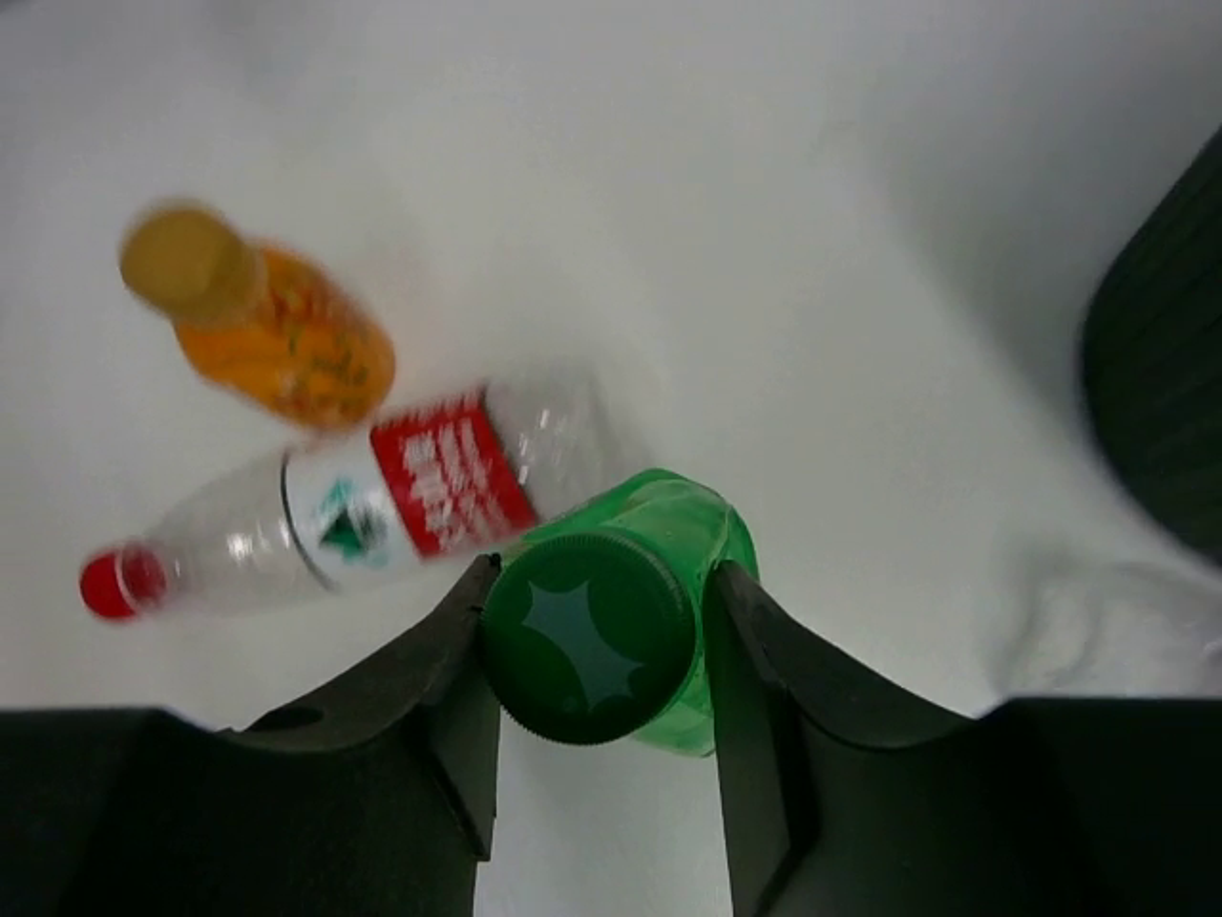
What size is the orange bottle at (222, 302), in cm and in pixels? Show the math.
True size ≈ 12.1 cm
Edges: (122, 250), (388, 388)
Size in pixels = √((388 - 122)² + (388 - 250)²) = 300 px
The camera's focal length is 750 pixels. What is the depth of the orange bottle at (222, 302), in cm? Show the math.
Depth = focal length · true size / size in pixels = 750 · 12.1 / 300 = 30.2 cm
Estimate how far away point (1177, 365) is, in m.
0.24
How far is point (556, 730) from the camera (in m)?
0.11
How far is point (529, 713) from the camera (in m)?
0.11
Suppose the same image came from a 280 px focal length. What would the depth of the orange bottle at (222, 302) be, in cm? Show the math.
Depth = focal length · true size / size in pixels = 280 · 12.1 / 300 = 11.3 cm
